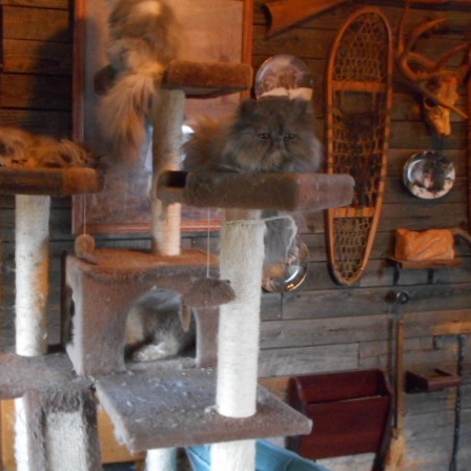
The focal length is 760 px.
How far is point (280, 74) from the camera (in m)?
2.472
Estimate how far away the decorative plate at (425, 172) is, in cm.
270.4
